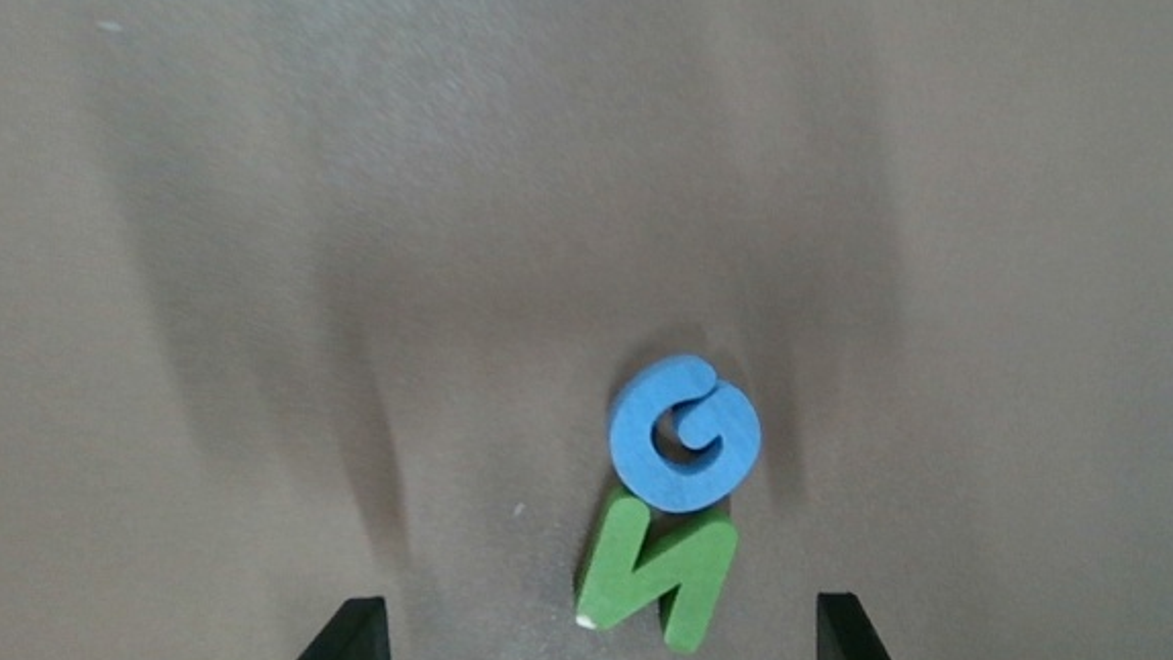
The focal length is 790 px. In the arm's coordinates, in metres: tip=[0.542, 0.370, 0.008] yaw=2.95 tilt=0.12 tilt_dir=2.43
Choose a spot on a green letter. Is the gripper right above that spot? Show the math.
Green letter: at (683, 567)
Spot straight below the gripper: (601, 602)
Offset right in the image ~ 0.018 m
Offset up in the image ~ 0.007 m
Image right, in the arm's axes = (cos(yaw), sin(yaw)) = (cos(2.95), sin(2.95)) = (-0.982, 0.190)
Image up, in the arm's axes = (-sin(yaw), cos(yaw)) = (-0.190, -0.982)
Move = offset right * image right + offset up * image up = 0.018 * (-0.982, 0.190) + 0.007 * (-0.190, -0.982) = (-0.019, -0.003) m
Target = tip + move = (0.542, 0.370) + (-0.019, -0.003) = (0.523, 0.367) m
Length of the move = sqrt((-0.019)**2 + (-0.003)**2) = 0.019 m
Lined up (within 0.02 m)? 0.019 < 0.02, so yes
